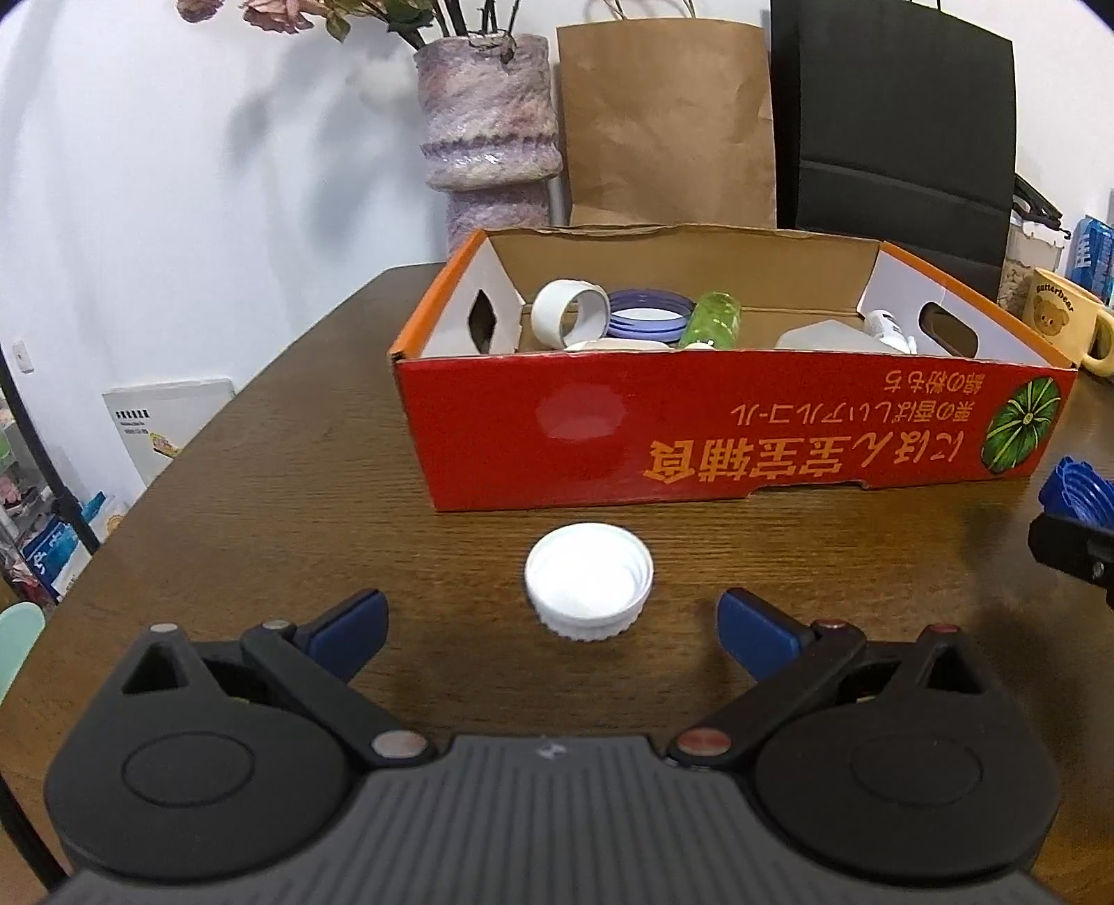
Question: If the gripper always grabs whichever remaining object is closest to the camera, would it grab the mottled pink vase earlier than the white cap located at column 590, row 573?
Options: no | yes
Answer: no

Question: If this image loads line by line from the bottom up, which of the white cap located at column 590, row 573 or the mottled pink vase appears on screen first?
Options: the white cap | the mottled pink vase
Answer: the white cap

